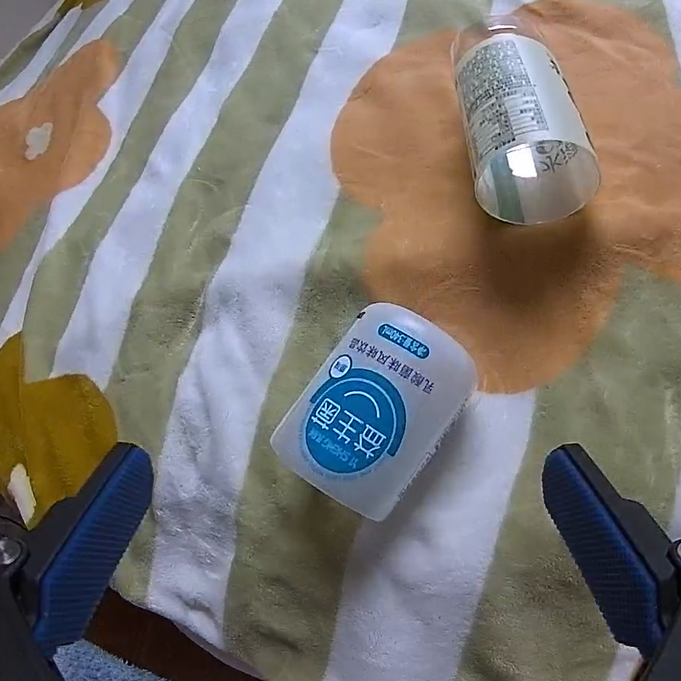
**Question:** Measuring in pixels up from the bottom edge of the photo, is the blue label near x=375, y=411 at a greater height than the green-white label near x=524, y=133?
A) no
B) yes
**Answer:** A) no

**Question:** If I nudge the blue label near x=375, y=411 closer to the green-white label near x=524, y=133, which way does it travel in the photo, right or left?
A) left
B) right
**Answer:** B) right

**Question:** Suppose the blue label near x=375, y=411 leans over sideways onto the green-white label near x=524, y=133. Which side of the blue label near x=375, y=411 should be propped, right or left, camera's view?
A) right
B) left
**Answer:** A) right

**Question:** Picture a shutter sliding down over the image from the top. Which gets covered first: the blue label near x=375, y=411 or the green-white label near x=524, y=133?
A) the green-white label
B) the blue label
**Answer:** A) the green-white label

